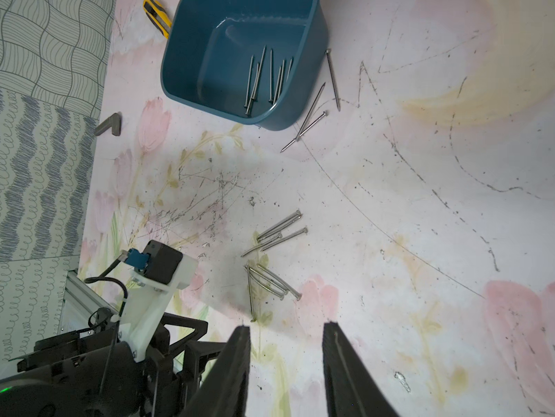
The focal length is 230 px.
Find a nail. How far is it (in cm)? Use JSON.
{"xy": [329, 48], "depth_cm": 28.7}
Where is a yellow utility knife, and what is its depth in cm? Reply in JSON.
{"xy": [160, 19], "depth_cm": 46.4}
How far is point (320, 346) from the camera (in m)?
0.269
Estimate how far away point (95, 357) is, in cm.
19.6
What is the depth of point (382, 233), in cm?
24.4
